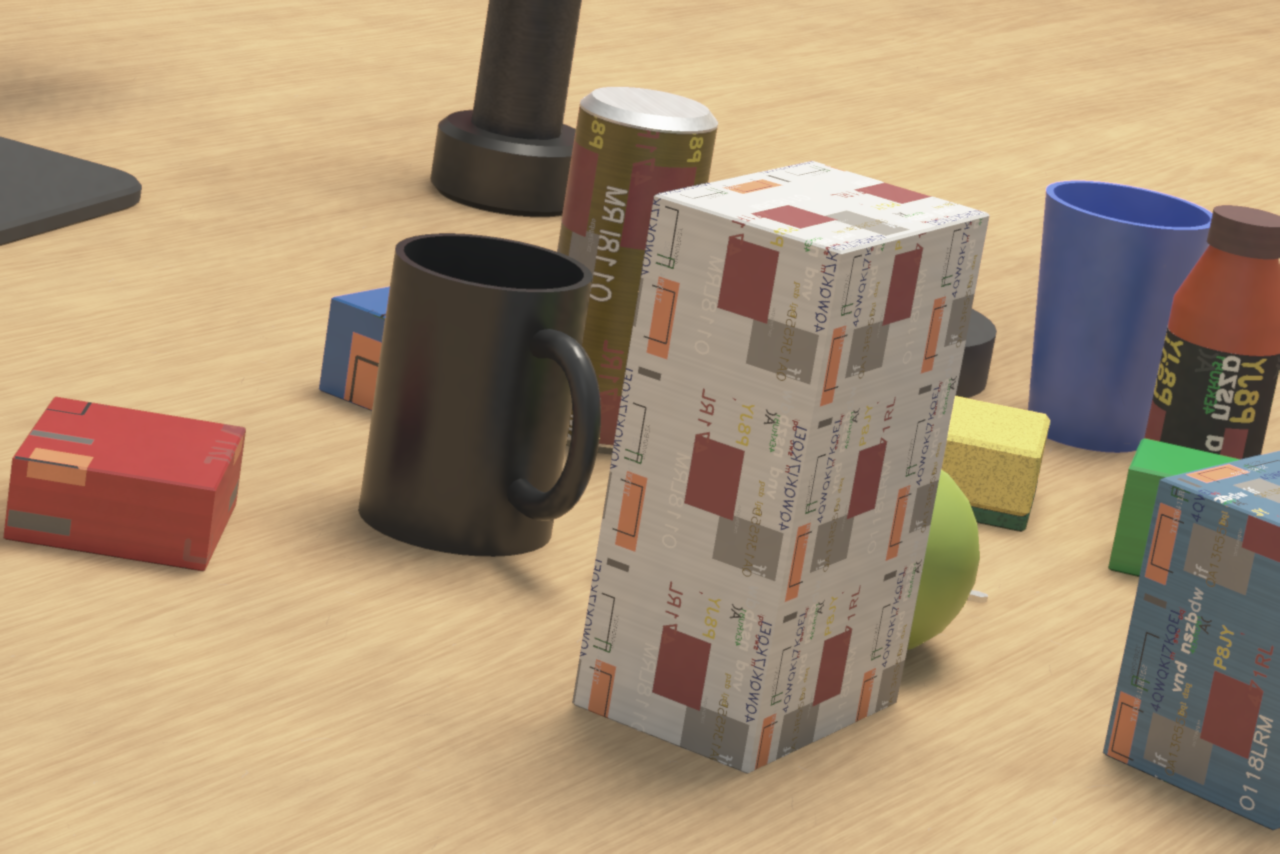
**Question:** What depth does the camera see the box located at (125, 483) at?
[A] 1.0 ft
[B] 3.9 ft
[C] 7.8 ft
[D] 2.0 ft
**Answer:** [B]

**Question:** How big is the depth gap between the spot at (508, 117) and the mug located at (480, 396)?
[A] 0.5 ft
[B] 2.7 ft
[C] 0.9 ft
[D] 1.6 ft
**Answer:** [D]

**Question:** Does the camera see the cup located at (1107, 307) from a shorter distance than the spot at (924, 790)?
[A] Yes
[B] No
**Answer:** [B]

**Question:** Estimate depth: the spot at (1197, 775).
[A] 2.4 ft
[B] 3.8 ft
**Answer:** [B]

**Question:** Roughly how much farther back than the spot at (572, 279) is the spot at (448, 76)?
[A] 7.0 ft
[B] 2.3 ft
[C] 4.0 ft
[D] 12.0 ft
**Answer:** [B]

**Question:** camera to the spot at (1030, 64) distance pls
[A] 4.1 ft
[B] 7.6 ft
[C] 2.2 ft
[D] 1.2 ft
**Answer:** [B]

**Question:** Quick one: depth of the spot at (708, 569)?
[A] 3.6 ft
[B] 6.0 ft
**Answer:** [A]

